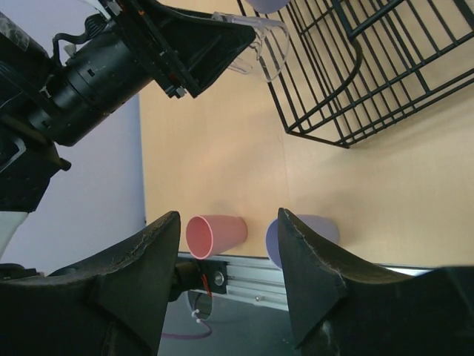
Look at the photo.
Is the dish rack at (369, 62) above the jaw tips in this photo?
Yes.
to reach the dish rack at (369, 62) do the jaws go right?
Yes
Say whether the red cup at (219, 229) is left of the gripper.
Yes
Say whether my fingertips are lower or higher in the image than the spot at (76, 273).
The fingertips are higher in the image.
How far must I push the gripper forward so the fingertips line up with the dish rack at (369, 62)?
About 32.0 cm along the axis.
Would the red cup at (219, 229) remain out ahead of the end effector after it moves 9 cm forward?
Yes
